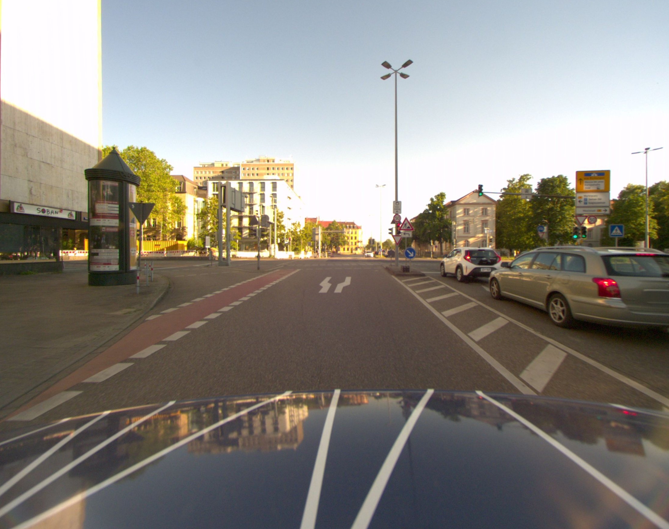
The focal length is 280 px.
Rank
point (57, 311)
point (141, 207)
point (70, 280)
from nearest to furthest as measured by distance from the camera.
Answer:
point (57, 311) < point (141, 207) < point (70, 280)

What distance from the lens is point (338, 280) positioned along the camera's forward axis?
45.1ft

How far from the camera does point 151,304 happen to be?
8112mm

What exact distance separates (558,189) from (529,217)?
8547mm

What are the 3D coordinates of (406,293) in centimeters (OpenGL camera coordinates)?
(245, -97, -943)

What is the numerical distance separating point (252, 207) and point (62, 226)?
180 feet

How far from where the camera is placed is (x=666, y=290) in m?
3.92

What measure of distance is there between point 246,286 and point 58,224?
1238cm

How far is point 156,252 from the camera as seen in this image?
39.9m

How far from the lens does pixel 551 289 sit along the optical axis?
522cm

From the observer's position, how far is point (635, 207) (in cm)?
5049

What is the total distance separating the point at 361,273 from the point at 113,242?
1191 cm

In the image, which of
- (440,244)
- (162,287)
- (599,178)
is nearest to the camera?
(162,287)

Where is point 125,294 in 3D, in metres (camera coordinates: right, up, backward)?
(-7.14, -1.02, -9.56)

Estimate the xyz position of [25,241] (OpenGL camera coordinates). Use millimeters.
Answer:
(-15413, 1183, -13867)

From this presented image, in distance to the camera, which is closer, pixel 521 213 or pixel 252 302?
pixel 252 302

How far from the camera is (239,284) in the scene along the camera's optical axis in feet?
42.6

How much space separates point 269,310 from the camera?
7.47 meters

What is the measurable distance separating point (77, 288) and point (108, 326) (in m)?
6.54

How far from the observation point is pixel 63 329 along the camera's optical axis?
19.2ft

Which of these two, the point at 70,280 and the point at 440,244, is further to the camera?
the point at 440,244

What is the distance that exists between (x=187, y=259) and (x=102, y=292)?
85.5 feet
